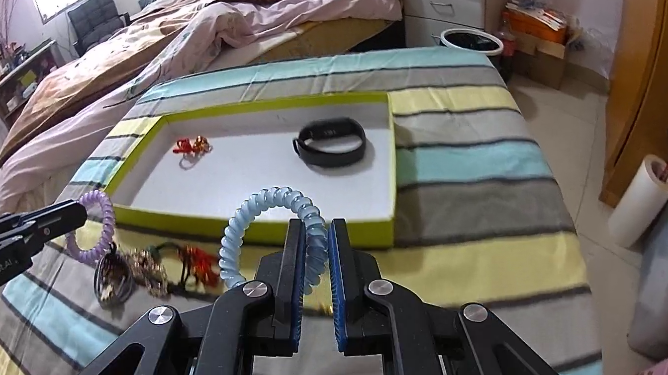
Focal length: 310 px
Planning a pinch grasp on the black wristband at <328, 129>: how wide is it? In centimeters, please. Roughly is fine. Tell me briefly.
Answer:
The black wristband at <328, 129> is roughly 7 cm across.
For this image, determine the depth of the striped bedspread at <485, 230>. In centimeters, please. Roughly is fine. Tell me briefly.
Answer:
The striped bedspread at <485, 230> has a depth from the camera of 19 cm.
From where this photo was taken, how far away is the blue coil at <275, 196>? In centimeters, please. Roughly is fine. Tell me briefly.
Answer:
The blue coil at <275, 196> is at a depth of 14 cm.
The tray at <159, 191> from the blue coil at <275, 196>, distance? In centimeters, please. Roughly is fine. Tell me briefly.
Answer:
Going straight from the tray at <159, 191> to the blue coil at <275, 196> covers 21 cm.
